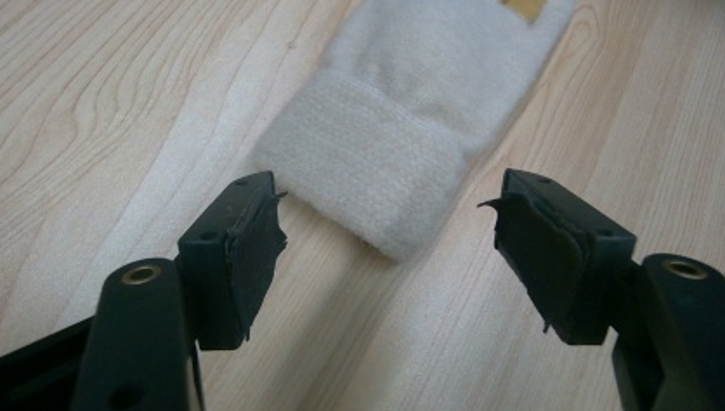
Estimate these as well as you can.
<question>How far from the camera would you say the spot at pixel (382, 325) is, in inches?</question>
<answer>~5.6 in</answer>
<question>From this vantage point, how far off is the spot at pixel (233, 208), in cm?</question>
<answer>~8.3 cm</answer>
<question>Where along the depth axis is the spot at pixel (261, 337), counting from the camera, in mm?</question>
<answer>~134 mm</answer>
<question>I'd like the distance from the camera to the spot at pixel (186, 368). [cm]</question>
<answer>~5.2 cm</answer>
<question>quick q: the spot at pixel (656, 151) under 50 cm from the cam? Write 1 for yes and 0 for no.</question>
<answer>1</answer>
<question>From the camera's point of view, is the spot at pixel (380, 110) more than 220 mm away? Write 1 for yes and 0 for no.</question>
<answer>0</answer>
